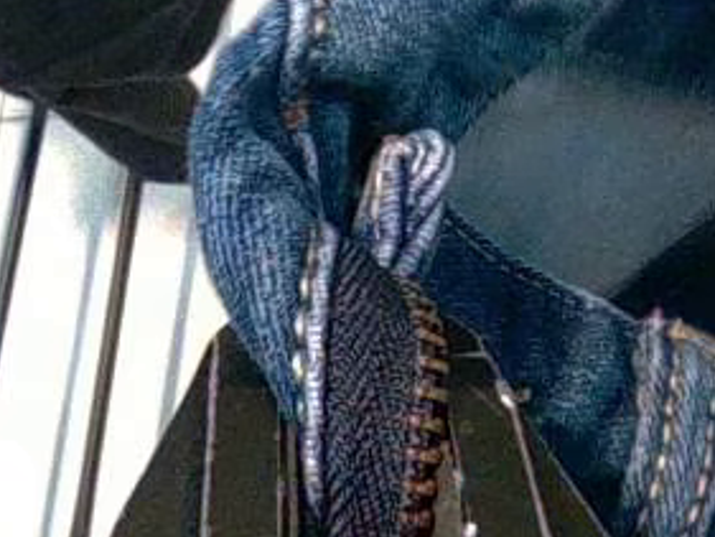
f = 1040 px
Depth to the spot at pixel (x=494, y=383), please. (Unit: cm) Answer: ~8.3 cm
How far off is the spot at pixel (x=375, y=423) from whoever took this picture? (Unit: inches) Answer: ~3.1 in
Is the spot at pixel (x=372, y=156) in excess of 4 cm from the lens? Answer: Yes
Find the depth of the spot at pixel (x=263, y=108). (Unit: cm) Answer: ~9.3 cm
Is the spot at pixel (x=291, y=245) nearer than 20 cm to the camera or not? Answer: Yes
